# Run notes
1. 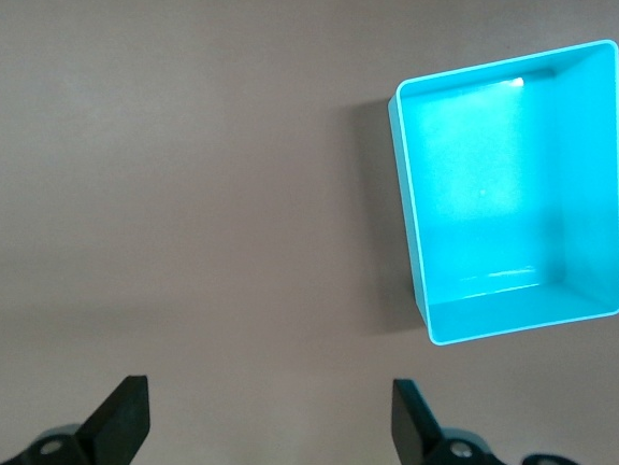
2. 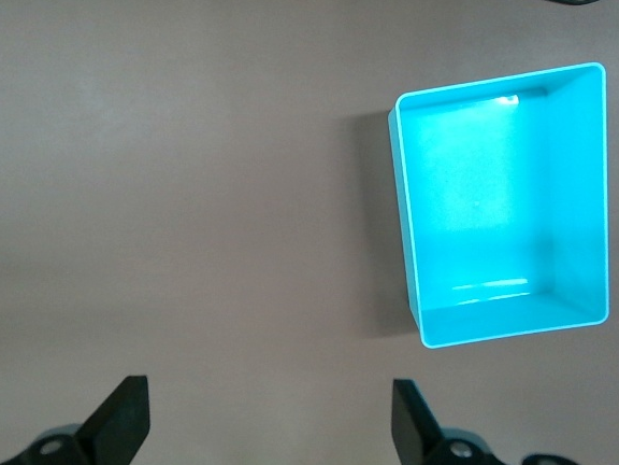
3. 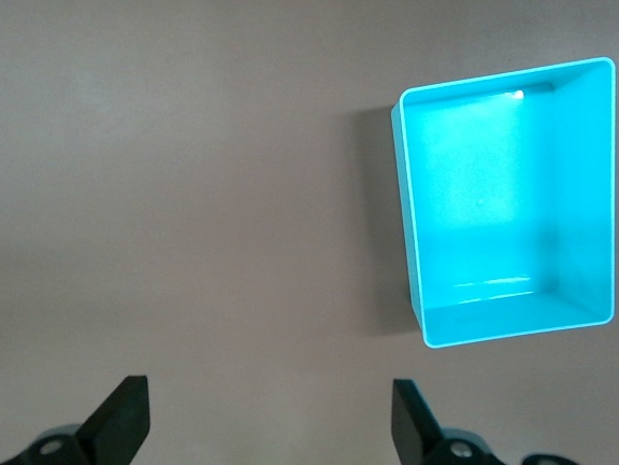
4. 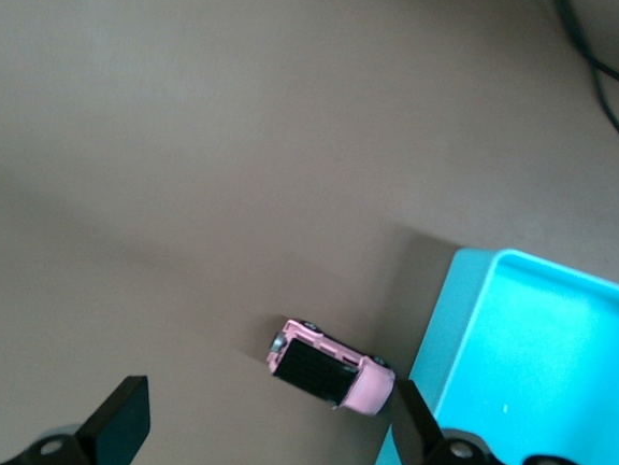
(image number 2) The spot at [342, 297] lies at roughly 62.9 cm from the camera.
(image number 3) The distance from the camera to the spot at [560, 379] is 64.9 cm.
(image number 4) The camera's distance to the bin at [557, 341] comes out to 43.4 cm.
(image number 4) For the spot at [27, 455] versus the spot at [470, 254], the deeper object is the spot at [470, 254].
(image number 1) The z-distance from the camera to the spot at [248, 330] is 61.9 cm.
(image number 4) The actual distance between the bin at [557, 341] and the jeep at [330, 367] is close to 24.5 cm.
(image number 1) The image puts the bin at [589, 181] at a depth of 51.6 cm.
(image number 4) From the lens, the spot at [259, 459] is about 43.7 cm away.
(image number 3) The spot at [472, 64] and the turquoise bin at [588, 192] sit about 22.1 cm from each other.
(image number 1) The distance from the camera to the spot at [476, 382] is 63.9 cm.
